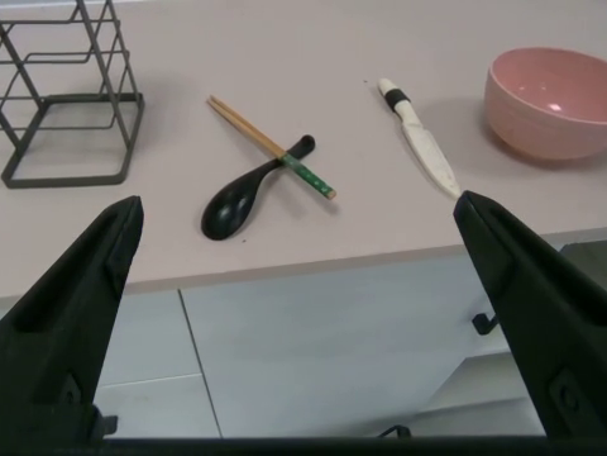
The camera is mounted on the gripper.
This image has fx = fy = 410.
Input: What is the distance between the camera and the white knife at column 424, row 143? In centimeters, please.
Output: Approximately 45.0 cm.
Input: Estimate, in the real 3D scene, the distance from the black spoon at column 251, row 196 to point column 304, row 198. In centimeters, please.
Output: Approximately 5.8 cm.
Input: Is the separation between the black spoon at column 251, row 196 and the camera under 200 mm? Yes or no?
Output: No.
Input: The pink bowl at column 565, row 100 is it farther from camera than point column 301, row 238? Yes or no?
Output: Yes.
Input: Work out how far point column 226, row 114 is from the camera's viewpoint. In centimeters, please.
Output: Approximately 47.1 cm.
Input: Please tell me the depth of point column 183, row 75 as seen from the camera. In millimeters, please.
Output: Approximately 550 mm.
